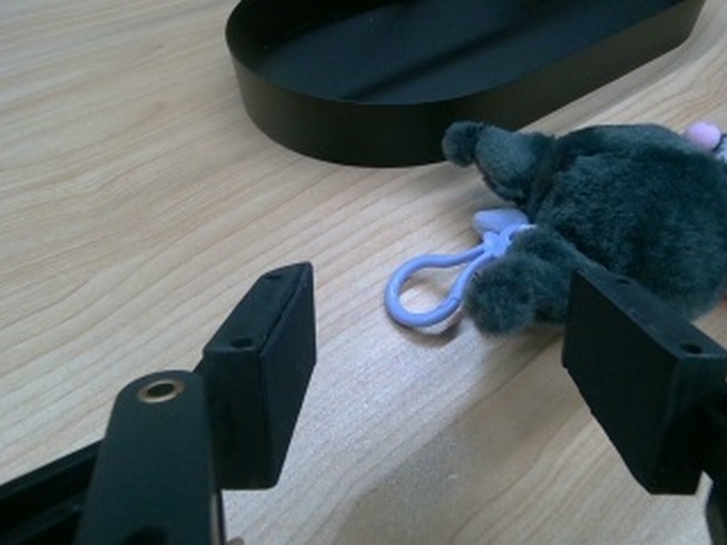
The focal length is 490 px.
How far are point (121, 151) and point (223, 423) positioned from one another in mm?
197

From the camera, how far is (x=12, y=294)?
0.179 metres

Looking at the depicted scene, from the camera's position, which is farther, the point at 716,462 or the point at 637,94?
the point at 637,94

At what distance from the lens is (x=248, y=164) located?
0.716ft

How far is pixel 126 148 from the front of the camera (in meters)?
0.231

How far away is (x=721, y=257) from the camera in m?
0.125

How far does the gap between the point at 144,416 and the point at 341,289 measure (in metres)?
0.111

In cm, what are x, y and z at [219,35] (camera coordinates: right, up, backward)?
(-8.6, 14.2, -29.9)

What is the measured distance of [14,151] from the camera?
0.234 m

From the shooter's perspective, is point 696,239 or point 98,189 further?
point 98,189

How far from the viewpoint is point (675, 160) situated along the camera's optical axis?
13.0cm

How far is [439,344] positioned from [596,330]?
0.237ft

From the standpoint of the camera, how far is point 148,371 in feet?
0.511

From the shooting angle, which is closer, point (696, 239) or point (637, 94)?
point (696, 239)

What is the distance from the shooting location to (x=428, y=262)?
0.170 metres

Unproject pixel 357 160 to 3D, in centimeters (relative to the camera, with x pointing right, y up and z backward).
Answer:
(-0.2, 4.8, -21.1)

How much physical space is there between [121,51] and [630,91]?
281 millimetres

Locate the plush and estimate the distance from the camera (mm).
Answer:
(637, 210), 127 mm
